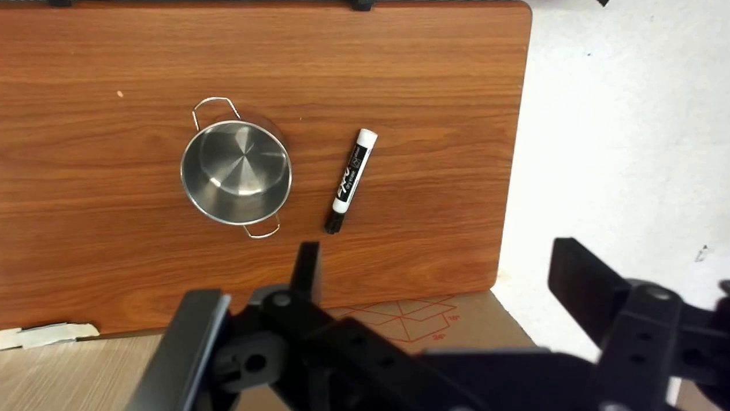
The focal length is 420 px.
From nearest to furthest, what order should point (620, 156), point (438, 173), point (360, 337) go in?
point (360, 337), point (438, 173), point (620, 156)

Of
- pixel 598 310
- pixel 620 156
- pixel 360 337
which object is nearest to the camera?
pixel 360 337

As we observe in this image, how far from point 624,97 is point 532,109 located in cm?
28.7

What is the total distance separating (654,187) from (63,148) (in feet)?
5.200

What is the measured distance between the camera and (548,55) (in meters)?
1.172

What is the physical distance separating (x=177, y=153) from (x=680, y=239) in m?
1.699

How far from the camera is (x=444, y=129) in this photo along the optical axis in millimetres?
457

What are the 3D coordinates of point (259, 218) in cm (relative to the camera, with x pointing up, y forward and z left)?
(-1.2, 39.3, 9.8)

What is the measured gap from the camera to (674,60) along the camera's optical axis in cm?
123.2

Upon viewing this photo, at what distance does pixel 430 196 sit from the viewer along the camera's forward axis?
1.596 ft

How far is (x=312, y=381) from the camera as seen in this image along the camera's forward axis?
3.77 inches

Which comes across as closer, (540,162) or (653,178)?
(540,162)

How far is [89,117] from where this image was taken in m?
0.395

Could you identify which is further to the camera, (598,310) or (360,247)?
(360,247)

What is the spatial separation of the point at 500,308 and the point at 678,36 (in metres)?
1.168

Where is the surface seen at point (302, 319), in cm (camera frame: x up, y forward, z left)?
(-2.8, 10.4, 1.5)

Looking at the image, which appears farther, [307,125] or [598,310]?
[307,125]

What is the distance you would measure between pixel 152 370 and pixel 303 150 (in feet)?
1.201

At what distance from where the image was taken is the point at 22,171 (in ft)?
1.318

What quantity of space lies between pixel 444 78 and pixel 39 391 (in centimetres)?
51.2

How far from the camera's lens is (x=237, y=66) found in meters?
0.399

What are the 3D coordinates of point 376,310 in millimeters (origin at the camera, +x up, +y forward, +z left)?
(-129, 520, -14)

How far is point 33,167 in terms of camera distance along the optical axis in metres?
0.402
